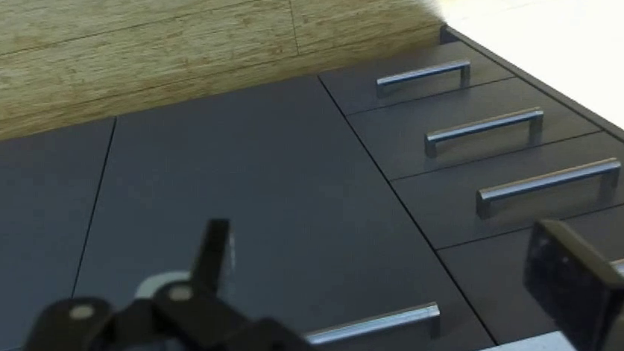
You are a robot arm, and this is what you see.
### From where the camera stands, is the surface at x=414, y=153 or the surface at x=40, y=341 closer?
The surface at x=40, y=341

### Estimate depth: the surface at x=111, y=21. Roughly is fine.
~1.12 m

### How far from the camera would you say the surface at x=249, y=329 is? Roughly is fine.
~0.10 m

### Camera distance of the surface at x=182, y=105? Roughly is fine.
~1.12 m

